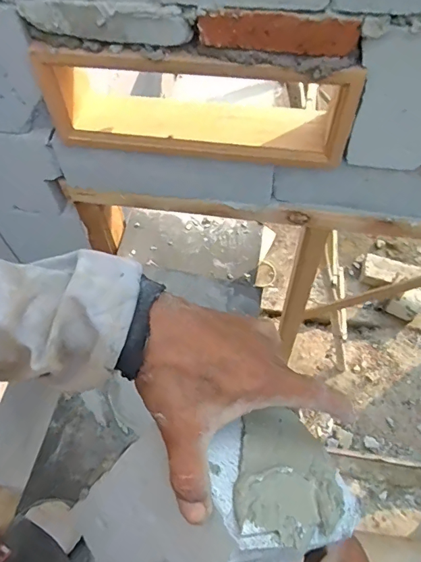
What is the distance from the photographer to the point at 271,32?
503 mm

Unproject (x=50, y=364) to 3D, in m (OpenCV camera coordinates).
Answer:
(-0.086, 0.045, 0.238)

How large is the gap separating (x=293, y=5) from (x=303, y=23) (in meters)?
0.023

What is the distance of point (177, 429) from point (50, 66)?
543 mm

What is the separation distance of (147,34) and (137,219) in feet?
1.663

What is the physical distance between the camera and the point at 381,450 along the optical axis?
253.6 cm

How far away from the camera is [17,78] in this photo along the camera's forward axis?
0.623 meters

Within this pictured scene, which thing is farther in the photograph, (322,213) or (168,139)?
(322,213)

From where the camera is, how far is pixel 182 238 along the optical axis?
981mm

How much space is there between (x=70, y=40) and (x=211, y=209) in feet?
1.114

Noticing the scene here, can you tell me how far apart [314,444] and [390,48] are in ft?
1.450

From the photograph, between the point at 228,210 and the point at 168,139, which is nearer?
the point at 168,139

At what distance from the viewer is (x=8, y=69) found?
614 millimetres

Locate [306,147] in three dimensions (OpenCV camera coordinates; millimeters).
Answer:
(140, -195, 644)

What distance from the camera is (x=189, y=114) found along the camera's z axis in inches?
27.81

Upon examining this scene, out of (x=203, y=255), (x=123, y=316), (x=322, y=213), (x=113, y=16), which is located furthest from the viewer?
(x=203, y=255)

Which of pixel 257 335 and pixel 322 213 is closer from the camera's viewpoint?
pixel 257 335

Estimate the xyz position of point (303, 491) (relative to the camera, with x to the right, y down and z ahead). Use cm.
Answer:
(6.0, 13.6, 28.4)

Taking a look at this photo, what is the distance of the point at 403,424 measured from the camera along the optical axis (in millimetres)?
2629

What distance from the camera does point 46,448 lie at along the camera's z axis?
2.281 feet

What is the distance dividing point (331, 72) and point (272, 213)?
0.268 m

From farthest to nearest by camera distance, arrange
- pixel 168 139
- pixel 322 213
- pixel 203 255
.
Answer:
pixel 203 255, pixel 322 213, pixel 168 139

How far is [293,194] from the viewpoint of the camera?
736 millimetres
